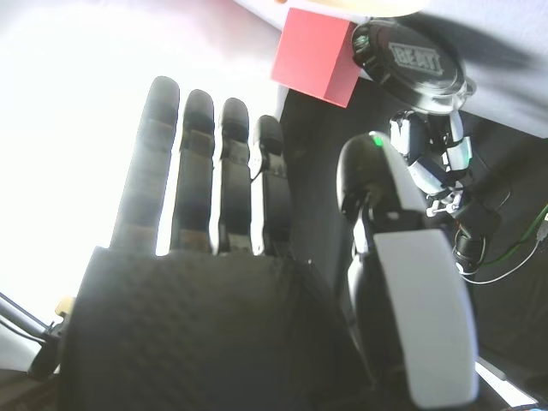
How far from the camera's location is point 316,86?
0.470 meters

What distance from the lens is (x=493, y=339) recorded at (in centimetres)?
113.6

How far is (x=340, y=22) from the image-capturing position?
434 millimetres
